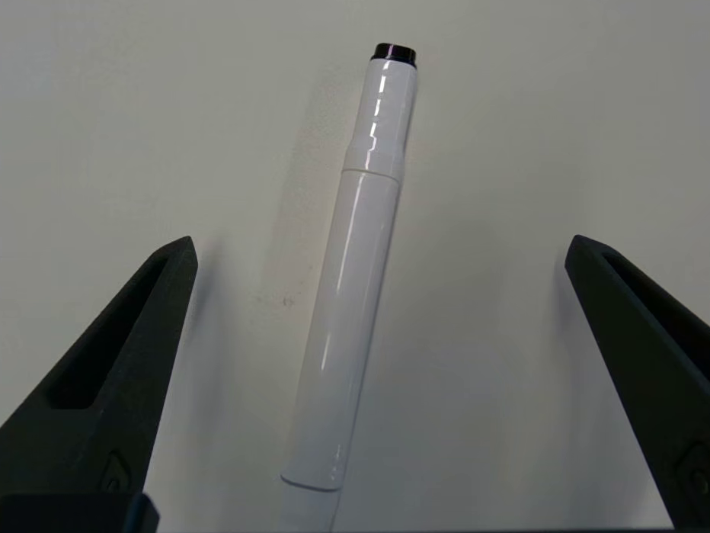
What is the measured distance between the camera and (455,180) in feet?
0.47

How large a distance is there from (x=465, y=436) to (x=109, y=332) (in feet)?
0.32

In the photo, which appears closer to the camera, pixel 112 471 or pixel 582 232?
pixel 112 471

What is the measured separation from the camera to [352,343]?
13.7cm

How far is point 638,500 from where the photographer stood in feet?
0.44

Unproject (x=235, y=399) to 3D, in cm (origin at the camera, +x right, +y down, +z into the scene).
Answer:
(-3.5, 3.9, 14.1)

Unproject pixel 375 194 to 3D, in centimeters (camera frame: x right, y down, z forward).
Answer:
(0.6, -2.0, 13.9)

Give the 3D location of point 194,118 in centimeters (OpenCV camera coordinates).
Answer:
(-4.9, -4.5, 14.9)

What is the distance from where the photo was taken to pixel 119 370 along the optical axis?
0.08 metres

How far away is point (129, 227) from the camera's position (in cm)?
14.7

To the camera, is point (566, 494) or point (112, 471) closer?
point (112, 471)

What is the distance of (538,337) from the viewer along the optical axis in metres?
0.14

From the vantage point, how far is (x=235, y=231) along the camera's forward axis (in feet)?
0.48

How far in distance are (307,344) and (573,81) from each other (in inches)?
4.29

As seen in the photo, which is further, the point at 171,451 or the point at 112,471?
the point at 171,451

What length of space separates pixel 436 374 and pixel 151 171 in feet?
0.34

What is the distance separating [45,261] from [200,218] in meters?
0.05

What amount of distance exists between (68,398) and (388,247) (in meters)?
0.09

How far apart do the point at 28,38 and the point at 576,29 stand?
0.17m

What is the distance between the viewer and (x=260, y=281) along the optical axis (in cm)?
14.3

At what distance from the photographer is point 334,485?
134 millimetres
